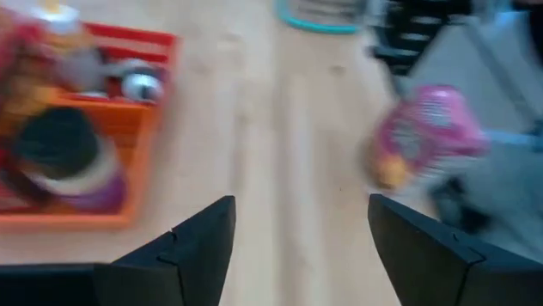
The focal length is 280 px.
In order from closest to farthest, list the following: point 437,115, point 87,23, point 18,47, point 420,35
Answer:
1. point 437,115
2. point 18,47
3. point 87,23
4. point 420,35

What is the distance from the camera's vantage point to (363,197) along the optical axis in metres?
0.310

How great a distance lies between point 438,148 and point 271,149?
0.172 metres

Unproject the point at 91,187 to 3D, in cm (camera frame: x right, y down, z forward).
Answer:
(-12.4, 2.4, 19.2)

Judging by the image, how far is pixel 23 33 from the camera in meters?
0.284

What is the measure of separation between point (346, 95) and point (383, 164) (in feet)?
0.501

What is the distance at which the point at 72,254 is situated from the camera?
0.231 metres

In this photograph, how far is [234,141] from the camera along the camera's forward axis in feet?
1.063

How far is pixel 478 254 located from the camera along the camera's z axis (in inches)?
2.38

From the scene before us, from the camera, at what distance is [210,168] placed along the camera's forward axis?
29.8 cm

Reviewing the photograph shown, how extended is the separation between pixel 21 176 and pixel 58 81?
13.5cm

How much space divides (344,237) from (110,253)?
8.47 inches

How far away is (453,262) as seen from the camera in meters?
0.062

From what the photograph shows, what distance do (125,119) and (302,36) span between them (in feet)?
1.062

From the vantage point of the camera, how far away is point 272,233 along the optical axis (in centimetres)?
27.0

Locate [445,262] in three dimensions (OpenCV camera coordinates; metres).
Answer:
(0.041, 0.026, 0.064)

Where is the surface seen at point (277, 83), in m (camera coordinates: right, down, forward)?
(0.009, -0.097, 0.392)

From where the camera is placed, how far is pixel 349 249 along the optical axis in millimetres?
273

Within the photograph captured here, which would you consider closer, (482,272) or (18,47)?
(482,272)

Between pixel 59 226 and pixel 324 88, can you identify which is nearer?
pixel 59 226

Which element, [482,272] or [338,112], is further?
[338,112]

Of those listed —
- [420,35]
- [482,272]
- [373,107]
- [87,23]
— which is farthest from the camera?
[420,35]

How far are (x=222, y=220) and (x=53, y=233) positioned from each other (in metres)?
0.234
